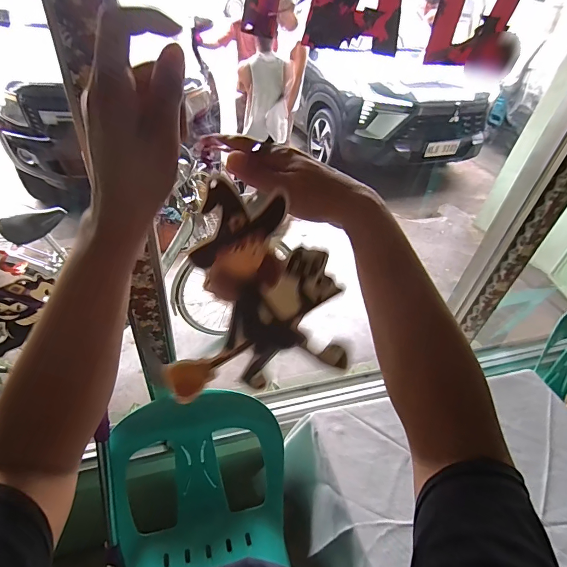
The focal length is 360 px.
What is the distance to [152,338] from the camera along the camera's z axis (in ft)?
2.103

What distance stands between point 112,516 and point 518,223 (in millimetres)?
1046

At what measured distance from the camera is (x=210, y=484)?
2.831 ft

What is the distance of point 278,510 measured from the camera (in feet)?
2.810

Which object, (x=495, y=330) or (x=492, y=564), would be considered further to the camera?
(x=495, y=330)

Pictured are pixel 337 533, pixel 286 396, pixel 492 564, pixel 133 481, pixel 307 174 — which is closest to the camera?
pixel 492 564

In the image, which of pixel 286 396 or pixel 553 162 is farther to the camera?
pixel 286 396

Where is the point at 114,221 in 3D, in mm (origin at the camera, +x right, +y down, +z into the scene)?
(-118, -41, 244)

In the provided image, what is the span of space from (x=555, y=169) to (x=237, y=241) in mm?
722

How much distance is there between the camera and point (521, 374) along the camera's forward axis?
97.1cm

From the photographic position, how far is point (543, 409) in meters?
0.895

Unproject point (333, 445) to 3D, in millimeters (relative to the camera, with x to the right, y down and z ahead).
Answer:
(98, 343, 746)

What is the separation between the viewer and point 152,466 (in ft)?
2.840

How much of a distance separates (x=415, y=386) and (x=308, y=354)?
59.66 inches

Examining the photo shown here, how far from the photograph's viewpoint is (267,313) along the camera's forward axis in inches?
11.54

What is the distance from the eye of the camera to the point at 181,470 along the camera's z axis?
2.702 ft

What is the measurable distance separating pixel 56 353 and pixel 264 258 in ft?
0.578

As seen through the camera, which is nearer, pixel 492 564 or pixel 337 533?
pixel 492 564

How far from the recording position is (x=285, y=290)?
0.293m

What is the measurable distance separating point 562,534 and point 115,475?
860 millimetres

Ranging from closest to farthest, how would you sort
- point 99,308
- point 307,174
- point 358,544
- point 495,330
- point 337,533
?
1. point 99,308
2. point 307,174
3. point 358,544
4. point 337,533
5. point 495,330

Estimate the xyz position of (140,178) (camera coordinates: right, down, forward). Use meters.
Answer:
(-0.095, -0.067, 0.237)

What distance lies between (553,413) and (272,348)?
891mm
